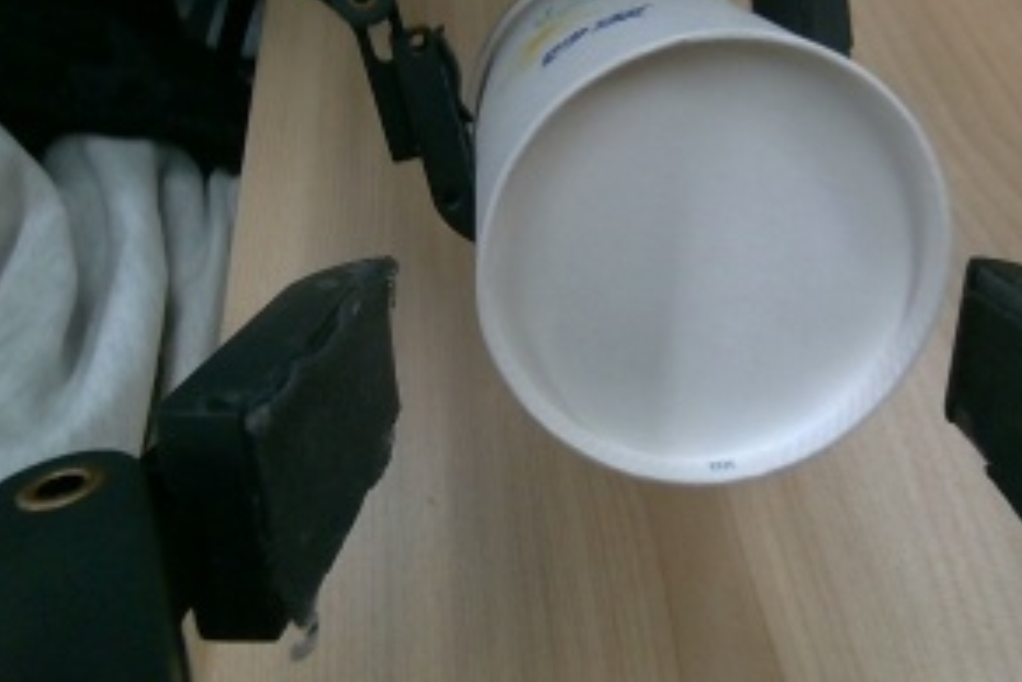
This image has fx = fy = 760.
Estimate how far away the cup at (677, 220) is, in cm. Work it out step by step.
Real size ≈ 5.4 cm
Edge pixels: (477, 220), (946, 220)
Size in the image = 946 − 477 = 469 px
Depth = focal length × real size ÷ size in the image = 760 × 5.4 ÷ 469 = 8.8 cm
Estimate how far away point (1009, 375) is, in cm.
8.2
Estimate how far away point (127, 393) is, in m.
0.200
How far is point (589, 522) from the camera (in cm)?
18.6
